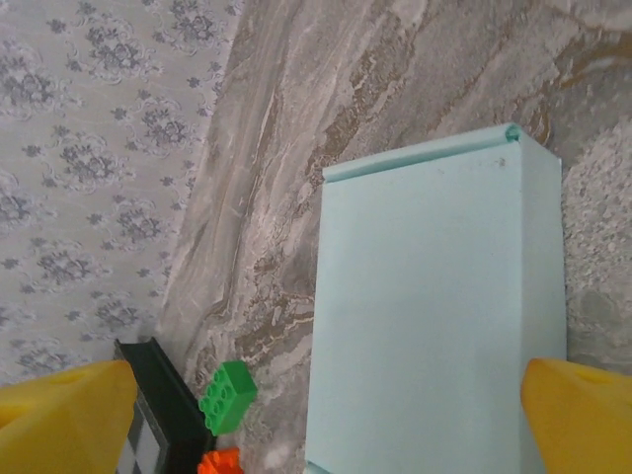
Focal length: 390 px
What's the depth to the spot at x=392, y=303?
6.4 inches

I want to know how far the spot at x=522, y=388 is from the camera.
3.7 inches

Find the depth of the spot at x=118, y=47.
14.9 inches

